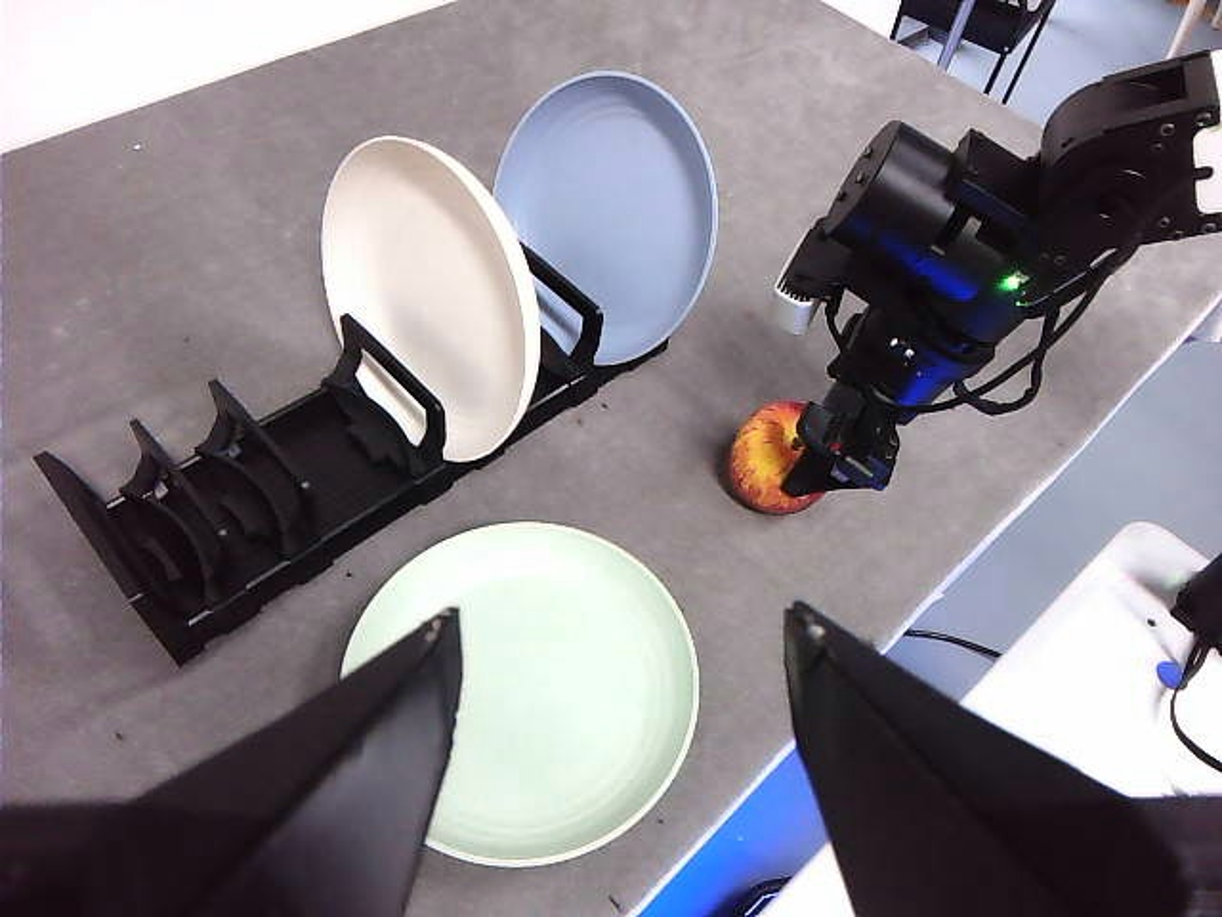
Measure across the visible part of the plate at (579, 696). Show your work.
Actual span ≈ 19.8 cm
Opposite edges: (458, 535), (609, 840)
Span in pixels = √((609 − 458)² + (840 − 535)²) = 340 px
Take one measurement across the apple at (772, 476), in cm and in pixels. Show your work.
Actual span ≈ 7.1 cm
Opposite edges: (759, 408), (780, 513)
Span in pixels = √((780 − 759)² + (513 − 408)²) = 107 px
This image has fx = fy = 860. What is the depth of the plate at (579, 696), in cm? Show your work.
Depth = focal length × actual span / span in pixels = 860 × 19.8 / 340 = 50.1 cm
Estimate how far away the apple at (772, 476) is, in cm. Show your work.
Depth = focal length × actual span / span in pixels = 860 × 7.1 / 107 = 57.1 cm
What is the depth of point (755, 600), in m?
0.562
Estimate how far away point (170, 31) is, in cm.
77.9
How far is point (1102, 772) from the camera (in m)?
0.514
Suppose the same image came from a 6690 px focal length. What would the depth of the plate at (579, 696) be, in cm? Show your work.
Depth = focal length × actual span / span in pixels = 6690 × 19.8 / 340 = 389.6 cm
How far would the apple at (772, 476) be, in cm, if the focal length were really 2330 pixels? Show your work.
Depth = focal length × actual span / span in pixels = 2330 × 7.1 / 107 = 154.6 cm
